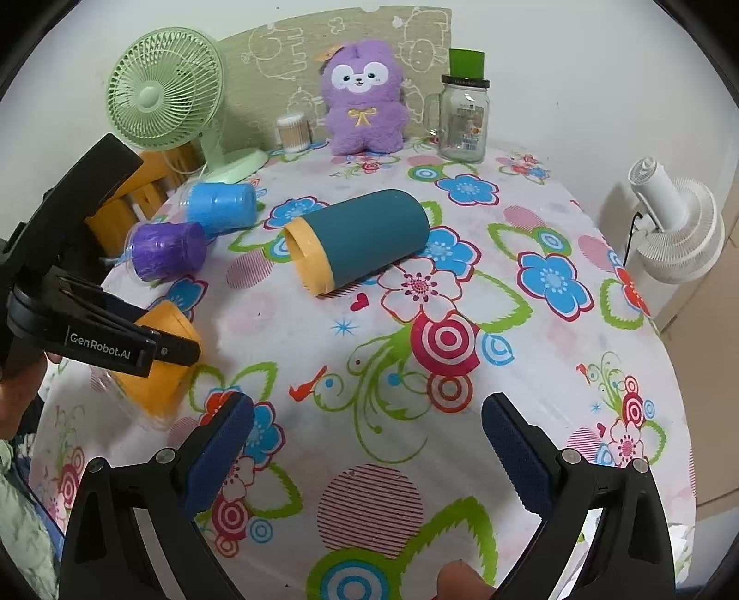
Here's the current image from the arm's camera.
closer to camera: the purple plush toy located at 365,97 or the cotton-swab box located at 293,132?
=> Closer: the purple plush toy
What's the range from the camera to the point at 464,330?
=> Roughly 7.6 in.
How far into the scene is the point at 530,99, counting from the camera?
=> 14.2 in, roughly.
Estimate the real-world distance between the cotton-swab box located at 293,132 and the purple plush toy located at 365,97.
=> ~6.3 in
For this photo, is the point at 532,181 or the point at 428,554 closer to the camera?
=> The point at 428,554 is nearer the lens.
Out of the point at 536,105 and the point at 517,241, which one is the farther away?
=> The point at 536,105, it's more distant.
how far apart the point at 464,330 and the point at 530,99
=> Around 20.7 in, point to point.
